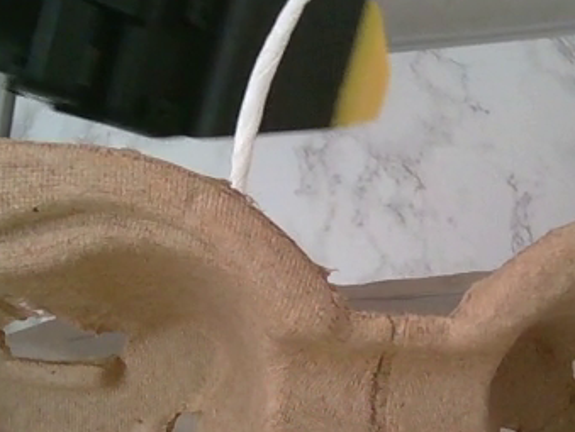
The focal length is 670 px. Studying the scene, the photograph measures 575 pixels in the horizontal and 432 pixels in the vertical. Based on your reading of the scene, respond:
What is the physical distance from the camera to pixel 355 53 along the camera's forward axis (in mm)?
179

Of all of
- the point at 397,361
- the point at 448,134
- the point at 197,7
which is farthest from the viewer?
the point at 448,134

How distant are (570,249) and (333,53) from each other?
0.107 m

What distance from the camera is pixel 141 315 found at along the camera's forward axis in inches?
4.01

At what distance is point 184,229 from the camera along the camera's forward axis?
0.083m

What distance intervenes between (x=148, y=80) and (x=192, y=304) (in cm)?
8.2

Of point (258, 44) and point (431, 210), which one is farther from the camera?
point (431, 210)

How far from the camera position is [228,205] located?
0.274 feet

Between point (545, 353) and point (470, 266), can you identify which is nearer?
point (545, 353)

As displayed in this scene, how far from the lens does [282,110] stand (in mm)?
172

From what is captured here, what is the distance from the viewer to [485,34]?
0.586 m

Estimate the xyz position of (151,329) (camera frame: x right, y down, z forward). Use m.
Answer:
(-0.021, 0.018, 0.104)

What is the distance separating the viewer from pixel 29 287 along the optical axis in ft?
0.303

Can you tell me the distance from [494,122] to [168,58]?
40.2 centimetres

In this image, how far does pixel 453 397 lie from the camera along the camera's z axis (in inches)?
3.30

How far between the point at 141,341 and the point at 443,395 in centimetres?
4.7

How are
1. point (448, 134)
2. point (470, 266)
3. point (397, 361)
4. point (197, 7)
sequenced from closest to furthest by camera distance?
point (397, 361), point (197, 7), point (470, 266), point (448, 134)

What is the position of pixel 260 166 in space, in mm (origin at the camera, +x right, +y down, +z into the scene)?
(-19, -36, 513)

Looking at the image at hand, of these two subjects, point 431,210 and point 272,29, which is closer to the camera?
point 272,29

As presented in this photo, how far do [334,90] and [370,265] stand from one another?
11.33 inches

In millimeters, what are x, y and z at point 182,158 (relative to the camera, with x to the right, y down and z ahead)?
(-78, -42, 524)

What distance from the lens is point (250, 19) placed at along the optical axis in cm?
16.4

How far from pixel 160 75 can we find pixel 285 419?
0.105 m
